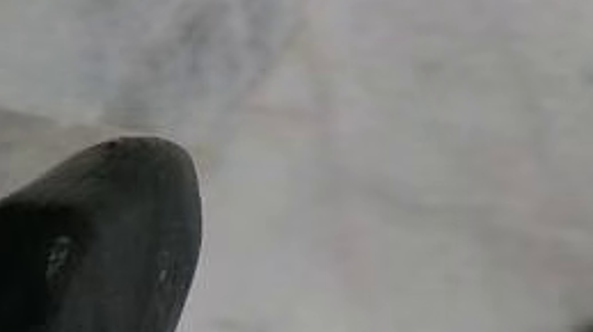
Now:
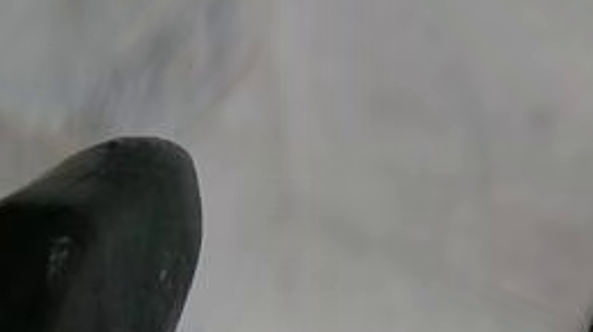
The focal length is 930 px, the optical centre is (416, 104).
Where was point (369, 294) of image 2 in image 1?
[430, 263]
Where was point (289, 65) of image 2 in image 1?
[331, 38]
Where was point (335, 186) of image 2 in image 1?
[387, 157]
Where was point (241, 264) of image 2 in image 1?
[296, 242]
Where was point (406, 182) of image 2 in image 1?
[459, 147]
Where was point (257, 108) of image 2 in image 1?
[301, 84]
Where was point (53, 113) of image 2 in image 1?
[89, 104]
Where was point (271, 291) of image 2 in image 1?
[329, 268]
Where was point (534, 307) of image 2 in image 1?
out of view
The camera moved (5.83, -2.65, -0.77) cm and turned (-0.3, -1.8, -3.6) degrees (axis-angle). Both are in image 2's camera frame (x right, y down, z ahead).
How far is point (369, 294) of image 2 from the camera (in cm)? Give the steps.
In image 1: (430, 263)
Lens distortion: small
Without the rotation = (430, 263) rotated by (0.3, 1.8, 3.6) degrees = (449, 260)
Parallax in x = 449 − 369 = 80 px
Pixels from centre = 449 − 416 = 33 px
Depth = (focal length × move right − pixels from centre × move ahead) ÷ parallax = (930 × 5.83 − 33 × (-0.77)) ÷ 80 = (5421.9 − (-25.41)) ÷ 80 = 5447.31 ÷ 80 = 68.1 cm
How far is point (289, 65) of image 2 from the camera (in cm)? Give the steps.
In image 1: (331, 38)
Lens distortion: small
Without the rotation = (331, 38) rotated by (0.3, 1.8, 3.6) degrees = (365, 29)
Parallax in x = 365 − 289 = 76 px
Pixels from centre = 365 − 416 = -51 px
Depth = (focal length × move right − pixels from centre × move ahead) ÷ parallax = (930 × 5.83 − (-51) × (-0.77)) ÷ 76 = (5421.9 − 39.27) ÷ 76 = 5382.63 ÷ 76 = 70.8 cm
